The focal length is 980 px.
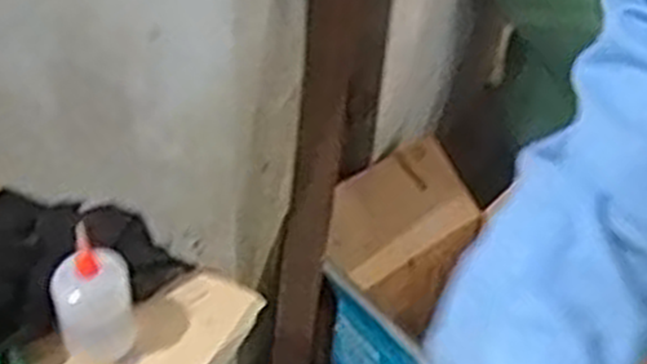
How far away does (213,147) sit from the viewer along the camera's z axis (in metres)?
1.032

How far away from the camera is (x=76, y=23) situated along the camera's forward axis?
98.9cm

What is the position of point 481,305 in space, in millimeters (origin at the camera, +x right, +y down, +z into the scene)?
(70, 54, 429)

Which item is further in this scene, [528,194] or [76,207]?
[76,207]

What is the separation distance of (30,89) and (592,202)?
840 millimetres

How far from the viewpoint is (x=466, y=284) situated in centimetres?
45.3

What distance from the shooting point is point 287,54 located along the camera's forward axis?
1.020 m

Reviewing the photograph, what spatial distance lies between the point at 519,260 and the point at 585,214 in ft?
0.115

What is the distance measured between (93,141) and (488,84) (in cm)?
85.6

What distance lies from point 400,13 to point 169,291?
44.5cm

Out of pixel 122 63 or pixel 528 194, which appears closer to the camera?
pixel 528 194

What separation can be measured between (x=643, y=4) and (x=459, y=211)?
867mm

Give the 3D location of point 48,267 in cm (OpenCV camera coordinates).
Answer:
(-21.7, 6.7, 80.0)

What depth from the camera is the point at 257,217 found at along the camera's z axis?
3.653 ft

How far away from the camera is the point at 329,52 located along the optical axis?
1.023 m

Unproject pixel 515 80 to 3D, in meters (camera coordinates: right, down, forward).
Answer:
(0.298, -0.157, 1.486)

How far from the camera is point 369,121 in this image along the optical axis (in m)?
1.219

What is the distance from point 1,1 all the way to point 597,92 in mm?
751

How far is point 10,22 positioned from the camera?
41.30 inches

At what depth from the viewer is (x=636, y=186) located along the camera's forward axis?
0.418 metres
